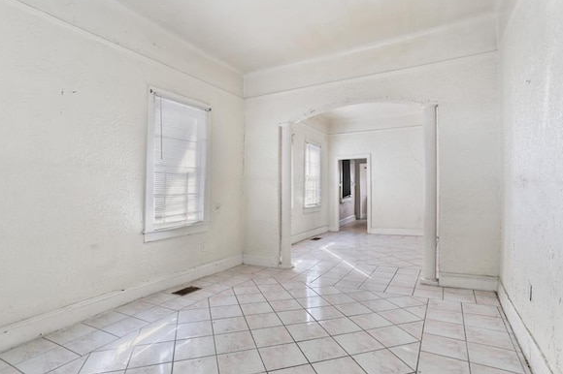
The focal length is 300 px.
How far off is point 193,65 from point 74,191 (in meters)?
2.13

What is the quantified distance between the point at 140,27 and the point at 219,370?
129 inches

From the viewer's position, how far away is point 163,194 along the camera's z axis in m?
3.34

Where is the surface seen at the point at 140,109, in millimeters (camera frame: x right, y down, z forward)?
(-1482, -815, 3073)

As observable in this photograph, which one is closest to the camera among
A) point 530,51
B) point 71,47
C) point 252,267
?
point 530,51

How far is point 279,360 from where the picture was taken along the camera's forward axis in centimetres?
193

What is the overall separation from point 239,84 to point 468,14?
9.76ft

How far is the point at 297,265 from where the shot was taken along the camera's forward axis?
451 centimetres

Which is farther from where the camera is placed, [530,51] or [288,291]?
[288,291]

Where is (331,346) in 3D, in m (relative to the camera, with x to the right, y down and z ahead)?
(0.36, 1.16, 2.12)

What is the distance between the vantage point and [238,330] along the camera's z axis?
2.36 metres

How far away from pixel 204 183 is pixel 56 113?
1804 millimetres

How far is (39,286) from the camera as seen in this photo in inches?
89.3

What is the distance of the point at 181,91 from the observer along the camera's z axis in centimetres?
358

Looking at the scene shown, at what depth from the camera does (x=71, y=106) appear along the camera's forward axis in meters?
2.50

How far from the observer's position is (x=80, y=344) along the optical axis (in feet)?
7.01

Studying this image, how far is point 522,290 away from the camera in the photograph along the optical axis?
2.22 metres

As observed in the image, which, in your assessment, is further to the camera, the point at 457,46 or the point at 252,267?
the point at 252,267

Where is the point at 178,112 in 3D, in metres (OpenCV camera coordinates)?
(-1.25, -0.89, 3.53)

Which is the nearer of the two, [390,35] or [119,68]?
[119,68]

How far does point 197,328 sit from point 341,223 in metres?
7.44

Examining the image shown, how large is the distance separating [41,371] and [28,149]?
1.57 metres

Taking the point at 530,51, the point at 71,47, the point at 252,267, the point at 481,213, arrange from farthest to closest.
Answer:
1. the point at 252,267
2. the point at 481,213
3. the point at 71,47
4. the point at 530,51
